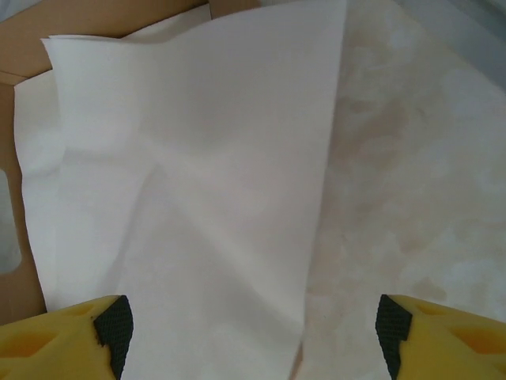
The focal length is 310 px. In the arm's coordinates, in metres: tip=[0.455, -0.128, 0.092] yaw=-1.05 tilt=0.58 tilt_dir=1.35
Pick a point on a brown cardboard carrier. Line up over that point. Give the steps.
Brown cardboard carrier: at (96, 17)
Spot straight below the gripper: (320, 249)
Offset right in the picture ~ -0.118 m
Offset up in the picture ~ 0.129 m
Picture right, in the arm's axes = (cos(yaw), sin(yaw)) = (cos(-1.05), sin(-1.05)) = (0.498, -0.867)
Picture up, in the arm's axes = (-sin(yaw), cos(yaw)) = (0.867, 0.498)
Move = offset right * picture right + offset up * picture up = -0.118 * (0.498, -0.867) + 0.129 * (0.867, 0.498) = (0.053, 0.167) m
Goal = tip + move = (0.455, -0.128) + (0.053, 0.167) = (0.508, 0.039) m
Distance to move = sqrt(0.053**2 + 0.167**2) = 0.175 m
Lined up already (within 0.02 m)? 0.175 >= 0.02, so no
